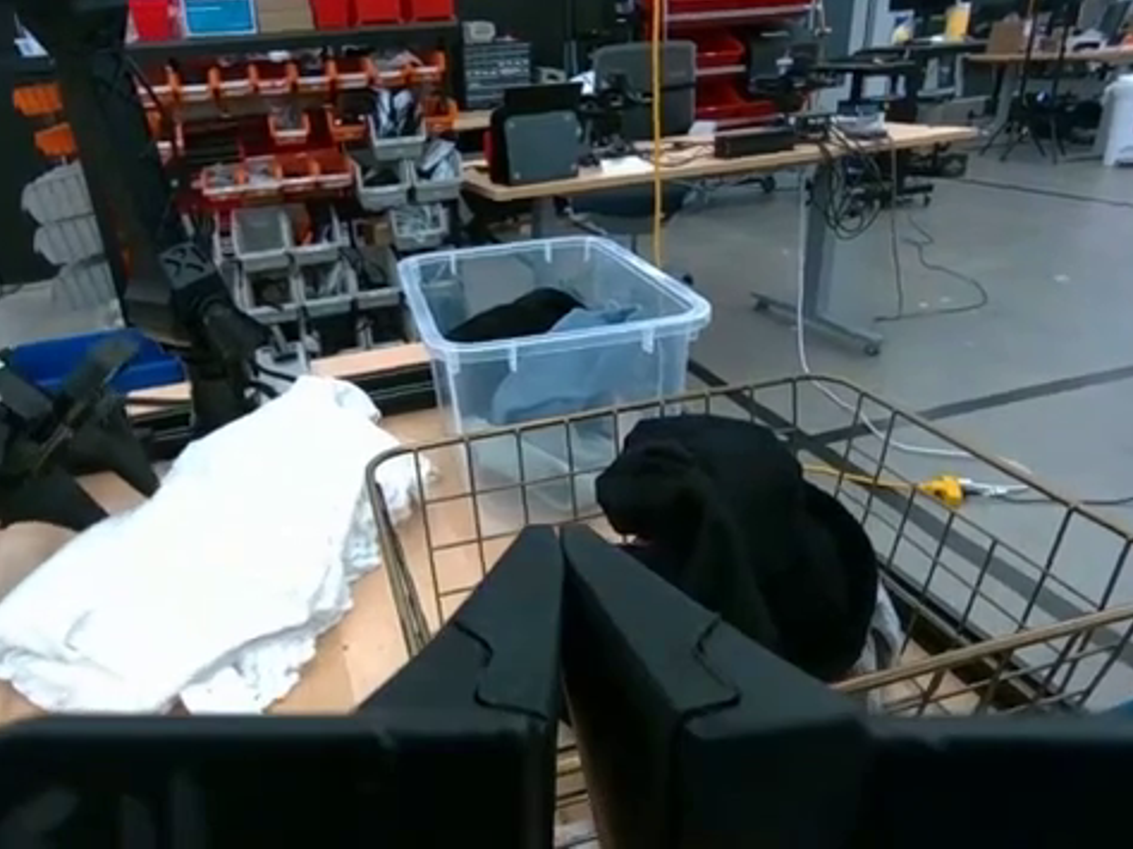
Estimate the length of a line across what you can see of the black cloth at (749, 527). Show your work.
Real span ≈ 12.5 cm
Opposite edges: (627, 443), (871, 612)
Span in pixels = √((871 − 627)² + (612 − 443)²) = 297 px
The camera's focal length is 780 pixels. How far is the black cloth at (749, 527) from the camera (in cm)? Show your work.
Depth = focal length × real span / span in pixels = 780 × 12.5 / 297 = 32.8 cm
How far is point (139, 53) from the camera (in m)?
1.96
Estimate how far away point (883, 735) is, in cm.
3.5
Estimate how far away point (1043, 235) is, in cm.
401.9
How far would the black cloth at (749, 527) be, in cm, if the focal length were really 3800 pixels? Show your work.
Depth = focal length × real span / span in pixels = 3800 × 12.5 / 297 = 159.9 cm
